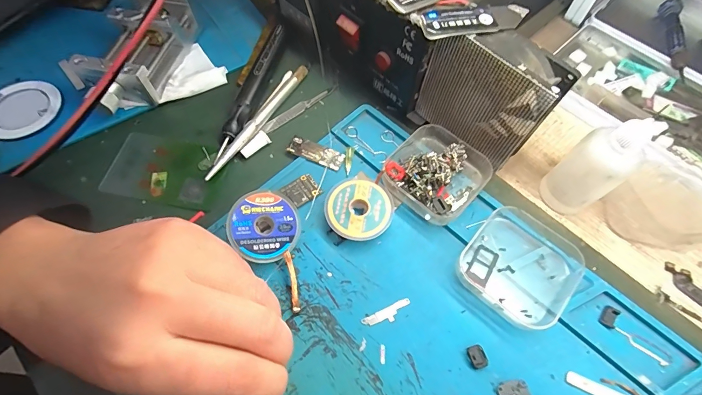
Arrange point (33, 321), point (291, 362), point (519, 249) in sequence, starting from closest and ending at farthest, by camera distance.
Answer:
point (33, 321), point (291, 362), point (519, 249)

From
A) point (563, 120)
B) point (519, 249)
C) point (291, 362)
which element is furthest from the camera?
point (563, 120)

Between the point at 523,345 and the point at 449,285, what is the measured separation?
5.3 centimetres

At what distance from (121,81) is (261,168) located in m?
0.12

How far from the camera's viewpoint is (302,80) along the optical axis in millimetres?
305

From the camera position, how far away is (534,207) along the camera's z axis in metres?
0.26

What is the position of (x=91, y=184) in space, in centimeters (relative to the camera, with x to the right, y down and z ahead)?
(-18.9, -1.0, 25.9)

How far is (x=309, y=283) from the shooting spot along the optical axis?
0.749 ft

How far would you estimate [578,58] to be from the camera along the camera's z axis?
0.32m

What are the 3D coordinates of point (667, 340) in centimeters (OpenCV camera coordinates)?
(18.9, 8.6, 21.3)

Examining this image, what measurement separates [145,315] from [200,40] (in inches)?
10.81

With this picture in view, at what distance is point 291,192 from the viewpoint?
25.2cm

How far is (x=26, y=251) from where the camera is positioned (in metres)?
0.17

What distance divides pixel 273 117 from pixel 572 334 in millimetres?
256

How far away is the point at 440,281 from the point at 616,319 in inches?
4.24

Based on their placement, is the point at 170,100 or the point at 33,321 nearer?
the point at 33,321

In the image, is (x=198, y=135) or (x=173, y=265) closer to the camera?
(x=173, y=265)

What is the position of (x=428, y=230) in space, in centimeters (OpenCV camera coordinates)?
(5.4, 2.3, 24.7)

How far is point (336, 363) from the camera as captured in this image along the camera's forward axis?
0.21 meters

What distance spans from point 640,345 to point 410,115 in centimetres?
21.1

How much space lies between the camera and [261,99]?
291 millimetres

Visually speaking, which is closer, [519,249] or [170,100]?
[519,249]

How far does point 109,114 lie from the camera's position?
0.901 feet
